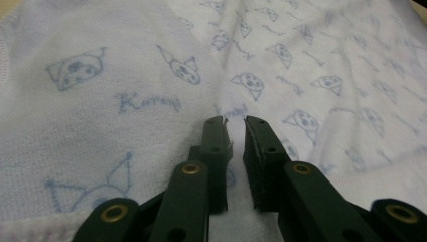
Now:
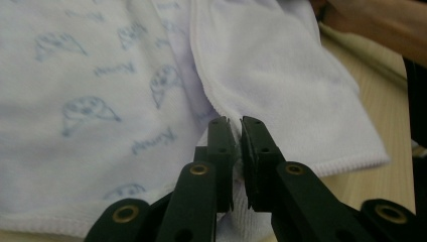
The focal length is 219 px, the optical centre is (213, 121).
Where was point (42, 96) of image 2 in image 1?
[226, 51]
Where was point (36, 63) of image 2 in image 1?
[220, 33]
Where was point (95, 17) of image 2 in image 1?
[245, 10]
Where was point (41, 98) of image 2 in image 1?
[226, 52]
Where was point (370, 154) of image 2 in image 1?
out of view
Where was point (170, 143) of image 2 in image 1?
[300, 93]
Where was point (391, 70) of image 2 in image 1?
out of view
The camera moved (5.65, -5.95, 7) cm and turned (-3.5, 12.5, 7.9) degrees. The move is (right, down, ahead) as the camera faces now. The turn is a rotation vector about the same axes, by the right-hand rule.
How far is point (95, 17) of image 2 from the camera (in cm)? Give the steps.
In image 1: (245, 10)
Lens distortion: small
With the camera's turn undone = (245, 10) rotated by (3.5, -12.5, -7.9) degrees = (180, -7)
Shift in x = 180 - 95 = 85 px
Pixels from centre = 180 - 213 = -33 px
Depth = (focal length · move right - pixels from centre · move ahead) / shift = (219 · 5.65 - (-33) · 7) / 85 = (1237.35 - (-231)) / 85 = 1468.35 / 85 = 17.3 cm
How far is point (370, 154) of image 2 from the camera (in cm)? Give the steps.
In image 1: out of view, so can't triangulate
Estimated depth ≈ 16.2 cm
